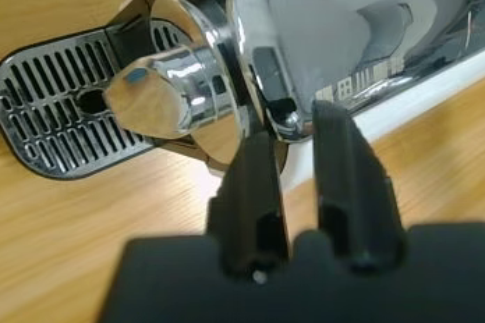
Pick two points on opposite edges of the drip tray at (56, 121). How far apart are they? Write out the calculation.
Physical span ~ 8.3 cm
Edges: (35, 45), (92, 172)
Span in the image = sqrt((92 - 35)**2 + (172 - 45)**2) = 139 px
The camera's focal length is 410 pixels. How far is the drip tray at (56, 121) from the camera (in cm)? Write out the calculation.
Depth = focal length * physical span / span in the image = 410 * 8.3 / 139 = 24.5 cm
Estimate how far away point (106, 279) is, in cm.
30.0
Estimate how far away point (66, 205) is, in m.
0.28
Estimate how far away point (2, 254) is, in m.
0.26
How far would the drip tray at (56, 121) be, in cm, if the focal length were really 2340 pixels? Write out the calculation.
Depth = focal length * physical span / span in the image = 2340 * 8.3 / 139 = 139.7 cm
